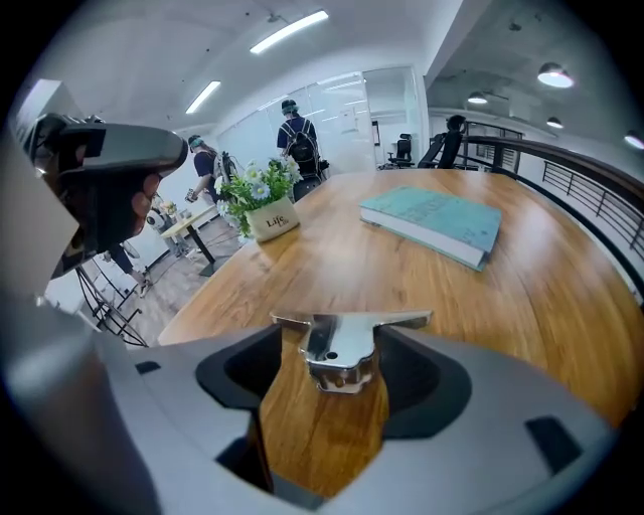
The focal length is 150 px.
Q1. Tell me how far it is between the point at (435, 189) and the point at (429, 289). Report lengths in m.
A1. 0.401 metres

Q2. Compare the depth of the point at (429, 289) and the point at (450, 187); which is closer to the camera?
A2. the point at (429, 289)

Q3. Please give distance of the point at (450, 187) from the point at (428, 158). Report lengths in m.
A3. 1.986 metres

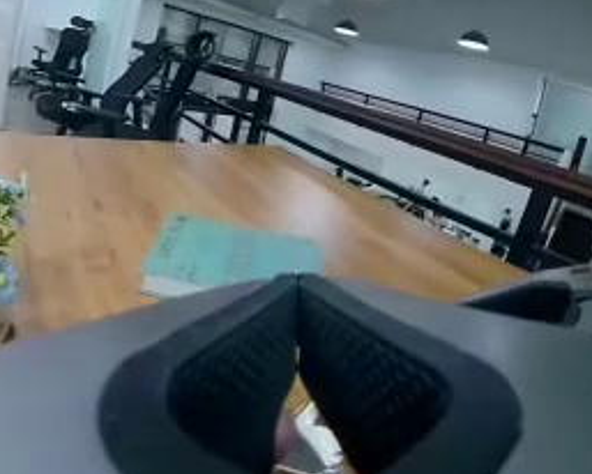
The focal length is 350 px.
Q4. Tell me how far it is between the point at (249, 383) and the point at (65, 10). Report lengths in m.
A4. 5.073 metres

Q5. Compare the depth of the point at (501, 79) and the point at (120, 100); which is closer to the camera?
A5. the point at (120, 100)

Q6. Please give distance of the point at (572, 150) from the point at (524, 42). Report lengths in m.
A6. 2.089 metres

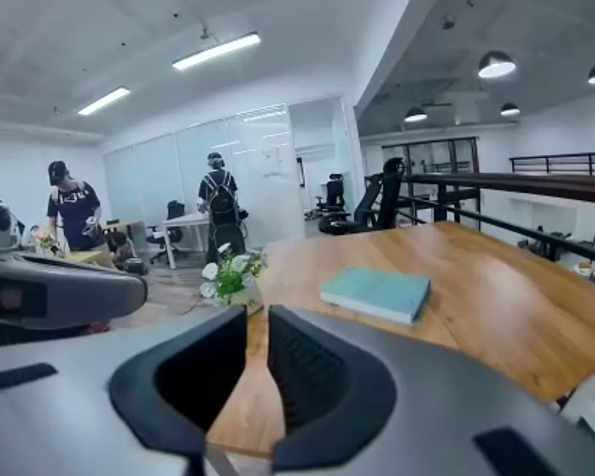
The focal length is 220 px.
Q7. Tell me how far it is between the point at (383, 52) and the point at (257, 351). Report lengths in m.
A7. 2.468 metres

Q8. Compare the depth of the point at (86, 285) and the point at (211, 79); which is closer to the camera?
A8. the point at (86, 285)

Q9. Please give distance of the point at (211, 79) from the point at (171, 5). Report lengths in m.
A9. 1.551 metres

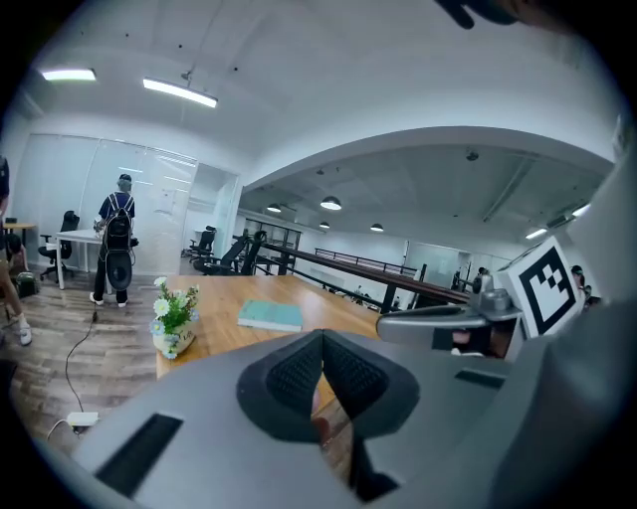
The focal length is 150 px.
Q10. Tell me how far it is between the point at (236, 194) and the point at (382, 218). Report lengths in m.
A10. 4.982 metres

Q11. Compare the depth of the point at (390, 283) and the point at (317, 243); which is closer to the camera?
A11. the point at (390, 283)

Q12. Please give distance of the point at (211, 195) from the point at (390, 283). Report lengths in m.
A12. 5.060 metres

